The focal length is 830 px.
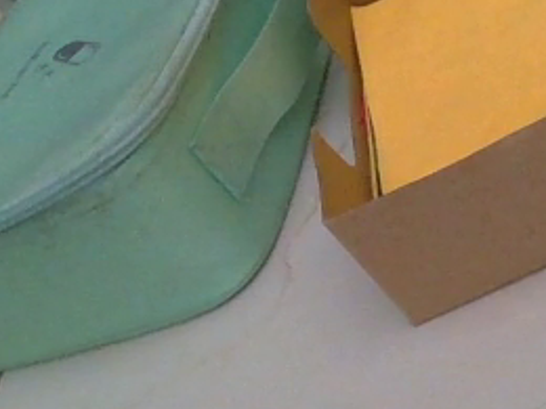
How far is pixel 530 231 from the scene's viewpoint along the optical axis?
0.830ft

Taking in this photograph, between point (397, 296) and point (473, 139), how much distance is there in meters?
0.071

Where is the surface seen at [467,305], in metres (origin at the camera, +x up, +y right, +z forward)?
(-0.034, 0.066, 0.276)

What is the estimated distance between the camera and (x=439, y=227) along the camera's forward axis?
9.97 inches

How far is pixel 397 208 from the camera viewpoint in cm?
25.0

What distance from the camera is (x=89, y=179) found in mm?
326

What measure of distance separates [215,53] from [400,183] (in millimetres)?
105

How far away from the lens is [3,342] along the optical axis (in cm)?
41.6

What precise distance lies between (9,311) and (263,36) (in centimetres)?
17.1

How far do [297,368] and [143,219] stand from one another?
0.086 metres

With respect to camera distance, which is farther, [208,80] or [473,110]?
[208,80]

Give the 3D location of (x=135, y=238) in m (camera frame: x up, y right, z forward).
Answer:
(-0.014, -0.054, 0.342)

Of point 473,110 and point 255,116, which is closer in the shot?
point 473,110

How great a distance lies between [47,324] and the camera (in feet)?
1.292

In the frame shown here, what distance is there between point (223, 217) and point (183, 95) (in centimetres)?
5.2

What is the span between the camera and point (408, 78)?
359 millimetres

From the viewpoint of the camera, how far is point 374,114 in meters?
0.355

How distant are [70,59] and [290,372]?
0.220 m

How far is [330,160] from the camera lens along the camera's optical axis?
301mm

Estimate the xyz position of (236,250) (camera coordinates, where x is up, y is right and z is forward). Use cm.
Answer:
(-2.0, -1.5, 35.5)
